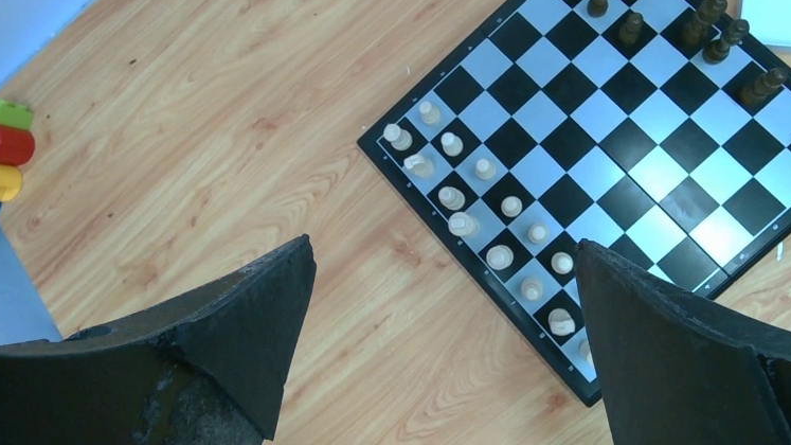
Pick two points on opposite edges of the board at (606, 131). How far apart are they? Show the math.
Physical span ≈ 28.0 cm
Edge pixels: (499, 9), (736, 279)
Span in pixels = √((736 − 499)² + (279 − 9)²) = 359 px
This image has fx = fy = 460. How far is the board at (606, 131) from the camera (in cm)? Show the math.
Distance = focal length × physical span ÷ span in pixels = 460 × 28.0 ÷ 359 = 35.9 cm
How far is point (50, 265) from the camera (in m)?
0.455
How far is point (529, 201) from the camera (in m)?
0.362
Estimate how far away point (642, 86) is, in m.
0.356
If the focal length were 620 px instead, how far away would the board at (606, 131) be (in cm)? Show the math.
Distance = focal length × physical span ÷ span in pixels = 620 × 28.0 ÷ 359 = 48.4 cm
